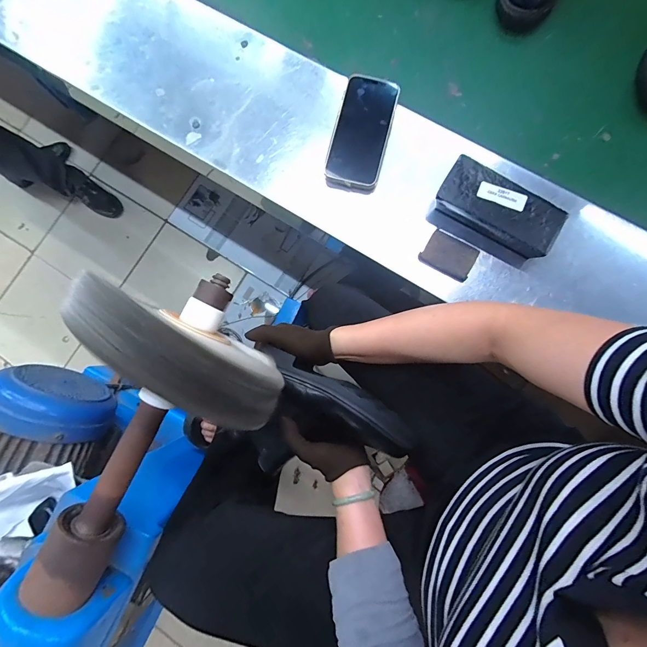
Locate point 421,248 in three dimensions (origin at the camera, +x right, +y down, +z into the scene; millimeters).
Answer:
(143, -109, 468)

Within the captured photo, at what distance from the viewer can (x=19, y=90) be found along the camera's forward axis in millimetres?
1333

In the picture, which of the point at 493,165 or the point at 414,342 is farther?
the point at 493,165

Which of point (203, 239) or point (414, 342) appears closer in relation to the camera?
point (414, 342)

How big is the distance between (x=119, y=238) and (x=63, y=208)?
0.28 metres

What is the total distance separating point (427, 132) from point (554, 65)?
0.677 ft

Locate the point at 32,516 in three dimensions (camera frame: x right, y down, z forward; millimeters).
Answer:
(-453, 300, 501)

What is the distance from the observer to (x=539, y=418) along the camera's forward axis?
1.472 ft

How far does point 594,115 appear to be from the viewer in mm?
482

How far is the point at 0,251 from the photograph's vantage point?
1.31 metres

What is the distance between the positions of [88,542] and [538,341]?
514 mm

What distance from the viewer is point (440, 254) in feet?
1.49

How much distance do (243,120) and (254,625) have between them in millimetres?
676

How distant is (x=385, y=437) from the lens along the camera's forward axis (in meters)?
0.40

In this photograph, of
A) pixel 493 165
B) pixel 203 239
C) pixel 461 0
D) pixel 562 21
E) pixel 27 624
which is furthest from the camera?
pixel 203 239

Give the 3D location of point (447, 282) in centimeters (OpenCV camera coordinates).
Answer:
(17.5, -5.7, 45.4)

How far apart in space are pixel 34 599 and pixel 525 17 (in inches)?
39.18

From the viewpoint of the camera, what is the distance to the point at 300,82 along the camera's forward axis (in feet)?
1.64

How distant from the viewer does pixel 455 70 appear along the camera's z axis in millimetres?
503

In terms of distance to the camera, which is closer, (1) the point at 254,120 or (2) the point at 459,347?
(2) the point at 459,347

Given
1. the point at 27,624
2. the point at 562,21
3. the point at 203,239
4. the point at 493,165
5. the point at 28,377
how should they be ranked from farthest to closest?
the point at 203,239, the point at 562,21, the point at 28,377, the point at 493,165, the point at 27,624

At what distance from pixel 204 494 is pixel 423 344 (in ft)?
1.35

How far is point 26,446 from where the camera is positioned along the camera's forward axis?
54.7cm
